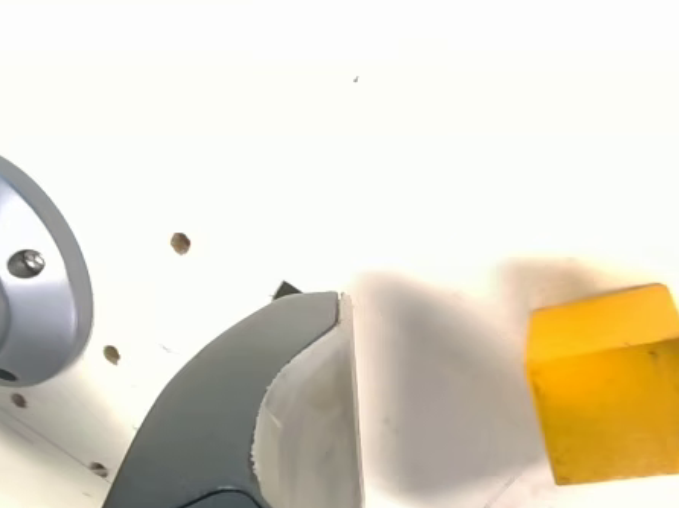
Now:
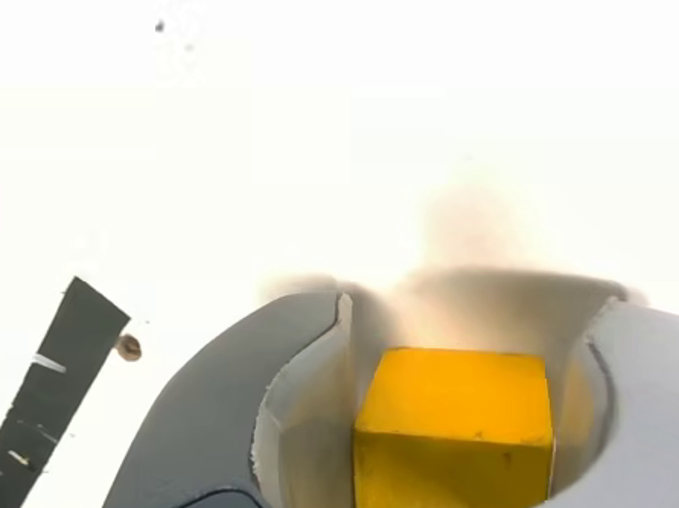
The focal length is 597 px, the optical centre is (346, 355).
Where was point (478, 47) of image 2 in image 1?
[613, 59]
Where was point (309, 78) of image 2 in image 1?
[476, 101]
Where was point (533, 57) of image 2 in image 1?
[659, 59]
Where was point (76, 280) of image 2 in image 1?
[284, 284]
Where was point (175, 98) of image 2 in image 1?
[367, 131]
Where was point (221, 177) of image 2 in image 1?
[404, 187]
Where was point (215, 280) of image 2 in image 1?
[400, 270]
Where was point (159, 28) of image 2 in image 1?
[354, 80]
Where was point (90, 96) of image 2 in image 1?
[299, 138]
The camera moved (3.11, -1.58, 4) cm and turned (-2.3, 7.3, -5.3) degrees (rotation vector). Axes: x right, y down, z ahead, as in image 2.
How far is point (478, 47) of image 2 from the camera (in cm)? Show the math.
In image 1: (613, 59)
Lens distortion: small
Corrected for the turn = (613, 59) rotated by (2.3, -7.3, 5.3) degrees = (556, 66)
Disparity in x = 556 - 478 = 78 px
Pixels from centre = 556 - 346 = 210 px
Depth = (focal length · move right - pixels from centre · move ahead) / disparity = (597 · 3.11 - 210 · 4) / 78 = (1856.67 - 840) / 78 = 1016.67 / 78 = 13.0 cm
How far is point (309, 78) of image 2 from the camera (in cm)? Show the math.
In image 1: (476, 101)
Lens distortion: small
Corrected for the turn = (476, 101) rotated by (2.3, -7.3, 5.3) degrees = (423, 88)
Disparity in x = 423 - 309 = 114 px
Pixels from centre = 423 - 346 = 77 px
Depth = (focal length · move right - pixels from centre · move ahead) / disparity = (597 · 3.11 - 77 · 4) / 114 = (1856.67 - 308) / 114 = 1548.67 / 114 = 13.6 cm
